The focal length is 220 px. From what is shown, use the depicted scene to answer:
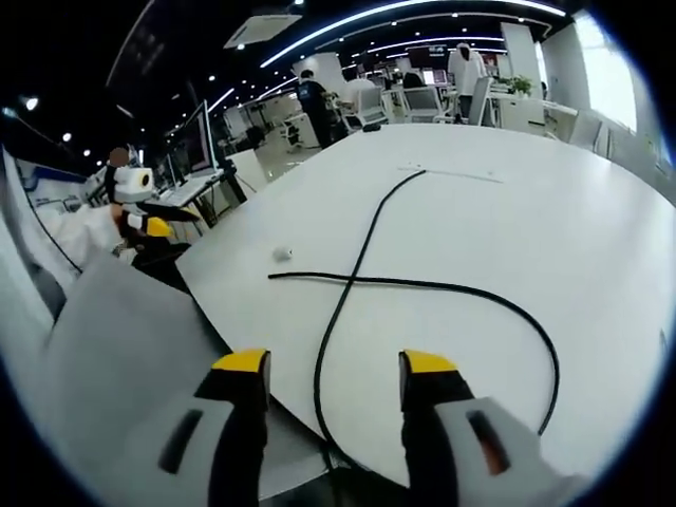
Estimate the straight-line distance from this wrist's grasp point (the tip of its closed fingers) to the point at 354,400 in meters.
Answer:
0.11

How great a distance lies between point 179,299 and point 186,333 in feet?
0.35

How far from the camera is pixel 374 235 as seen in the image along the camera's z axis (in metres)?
0.38

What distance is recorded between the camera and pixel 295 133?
406.9 cm

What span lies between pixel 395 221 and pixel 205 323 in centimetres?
41.0

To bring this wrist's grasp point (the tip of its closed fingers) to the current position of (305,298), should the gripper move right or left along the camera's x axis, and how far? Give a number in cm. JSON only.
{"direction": "left", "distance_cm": 5.1}

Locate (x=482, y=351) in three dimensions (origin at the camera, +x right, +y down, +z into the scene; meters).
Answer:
(0.153, 0.102, 0.184)

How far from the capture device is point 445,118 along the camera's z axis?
4.037ft

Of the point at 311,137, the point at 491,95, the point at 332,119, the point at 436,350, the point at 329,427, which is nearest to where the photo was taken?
the point at 329,427

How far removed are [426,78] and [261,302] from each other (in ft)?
11.14

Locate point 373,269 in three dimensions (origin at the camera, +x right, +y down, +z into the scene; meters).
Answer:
(0.052, 0.021, 0.322)

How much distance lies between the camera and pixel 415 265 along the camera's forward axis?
0.30 metres

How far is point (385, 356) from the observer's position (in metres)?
0.22

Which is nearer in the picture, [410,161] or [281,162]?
[410,161]

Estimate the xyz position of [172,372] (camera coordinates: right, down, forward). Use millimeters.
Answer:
(-215, 153, 200)

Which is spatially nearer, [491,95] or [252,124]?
[491,95]

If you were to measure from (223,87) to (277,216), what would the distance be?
6.02 meters

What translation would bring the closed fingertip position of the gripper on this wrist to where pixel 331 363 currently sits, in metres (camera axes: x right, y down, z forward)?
(-0.012, 0.061, 0.105)

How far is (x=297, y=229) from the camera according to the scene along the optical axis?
0.47m

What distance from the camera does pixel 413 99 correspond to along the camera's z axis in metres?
1.95

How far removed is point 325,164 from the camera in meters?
0.76

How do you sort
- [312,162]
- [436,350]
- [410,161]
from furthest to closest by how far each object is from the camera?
[312,162] > [410,161] > [436,350]

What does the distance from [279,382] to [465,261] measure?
292mm

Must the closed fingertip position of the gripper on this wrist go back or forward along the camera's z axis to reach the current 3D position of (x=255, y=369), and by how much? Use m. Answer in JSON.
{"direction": "back", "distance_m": 0.039}

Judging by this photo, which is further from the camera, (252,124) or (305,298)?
(252,124)

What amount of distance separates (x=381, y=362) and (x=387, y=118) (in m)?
3.12

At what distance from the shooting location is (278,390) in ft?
0.72
